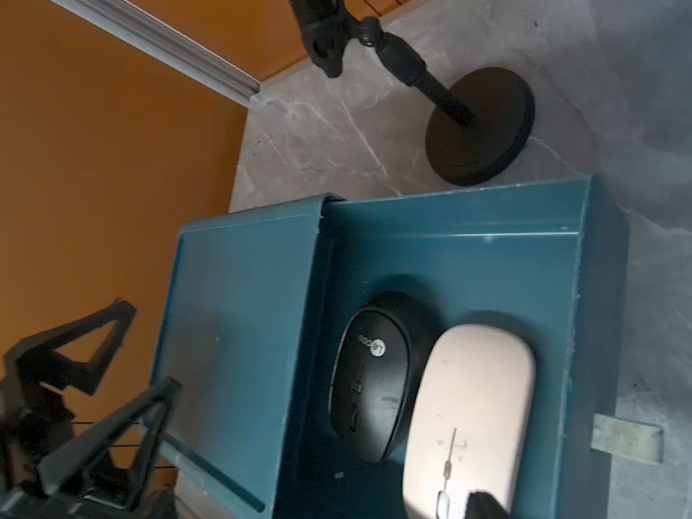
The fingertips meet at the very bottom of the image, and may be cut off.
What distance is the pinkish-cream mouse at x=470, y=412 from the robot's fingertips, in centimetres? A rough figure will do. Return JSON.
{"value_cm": 15}
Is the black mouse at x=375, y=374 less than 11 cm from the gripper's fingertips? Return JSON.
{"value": false}
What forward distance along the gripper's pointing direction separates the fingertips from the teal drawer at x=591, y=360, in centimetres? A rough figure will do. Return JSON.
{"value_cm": 8}
